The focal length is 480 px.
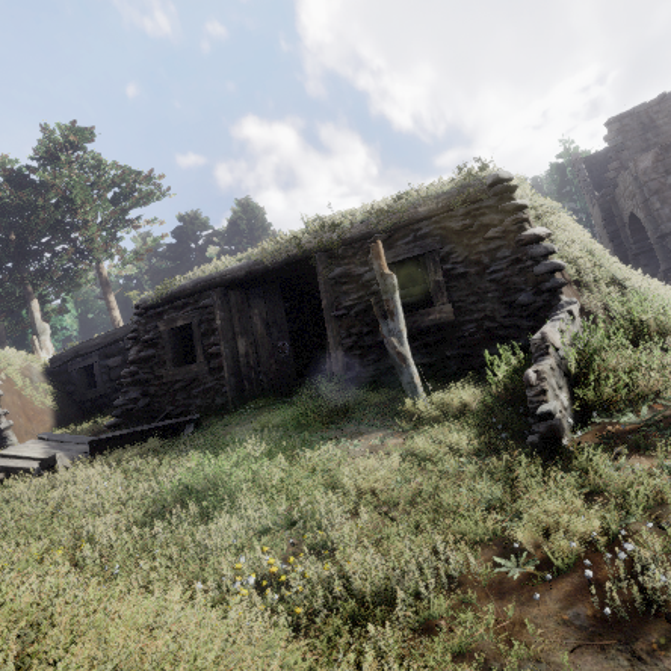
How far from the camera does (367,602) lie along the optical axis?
2870 millimetres

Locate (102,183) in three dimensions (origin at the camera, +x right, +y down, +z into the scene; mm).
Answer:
(-12151, -8040, 26488)

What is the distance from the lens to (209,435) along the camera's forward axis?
25.5ft

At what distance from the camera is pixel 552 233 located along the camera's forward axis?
7.34 m

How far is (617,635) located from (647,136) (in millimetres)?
30498

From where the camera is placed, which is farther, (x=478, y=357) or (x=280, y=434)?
(x=478, y=357)

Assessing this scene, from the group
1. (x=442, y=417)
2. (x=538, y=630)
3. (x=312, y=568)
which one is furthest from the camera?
(x=442, y=417)

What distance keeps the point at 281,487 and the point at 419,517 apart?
5.66 feet

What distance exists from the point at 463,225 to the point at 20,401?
12760 millimetres

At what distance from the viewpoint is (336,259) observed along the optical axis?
8.58m

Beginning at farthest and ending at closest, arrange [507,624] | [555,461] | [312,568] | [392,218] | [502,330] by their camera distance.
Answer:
[392,218] > [502,330] > [555,461] > [312,568] > [507,624]

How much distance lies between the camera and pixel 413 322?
7693mm

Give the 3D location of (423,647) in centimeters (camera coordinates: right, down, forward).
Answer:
(43, 148, 232)

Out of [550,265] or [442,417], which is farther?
[550,265]

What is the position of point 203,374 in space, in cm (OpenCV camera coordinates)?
(-270, 78, 1036)

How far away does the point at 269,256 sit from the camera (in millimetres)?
8996

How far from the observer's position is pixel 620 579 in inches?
95.2

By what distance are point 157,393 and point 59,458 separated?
309 centimetres

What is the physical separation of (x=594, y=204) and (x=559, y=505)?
29810mm

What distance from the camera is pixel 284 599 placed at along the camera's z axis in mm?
3136

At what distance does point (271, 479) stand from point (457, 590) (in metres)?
2.51

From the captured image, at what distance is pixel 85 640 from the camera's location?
1658mm

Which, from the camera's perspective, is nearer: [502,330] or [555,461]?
[555,461]
